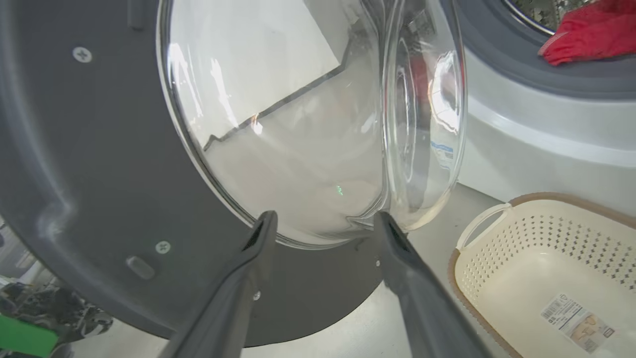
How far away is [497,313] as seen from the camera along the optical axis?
408 millimetres

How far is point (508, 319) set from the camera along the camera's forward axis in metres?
0.415

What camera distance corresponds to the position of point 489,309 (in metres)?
0.398

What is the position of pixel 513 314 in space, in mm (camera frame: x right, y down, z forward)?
(353, 209, 417)

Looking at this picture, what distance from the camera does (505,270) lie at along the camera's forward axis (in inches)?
15.91

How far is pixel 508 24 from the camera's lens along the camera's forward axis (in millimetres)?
305

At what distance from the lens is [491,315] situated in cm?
40.0

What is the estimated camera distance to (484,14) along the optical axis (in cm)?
29.6

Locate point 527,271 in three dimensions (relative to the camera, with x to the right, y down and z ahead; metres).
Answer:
(0.372, 0.130, 0.412)

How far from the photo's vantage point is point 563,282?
409 mm

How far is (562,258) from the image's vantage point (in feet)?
1.286

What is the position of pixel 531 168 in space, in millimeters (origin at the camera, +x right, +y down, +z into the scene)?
(339, -47, 369)
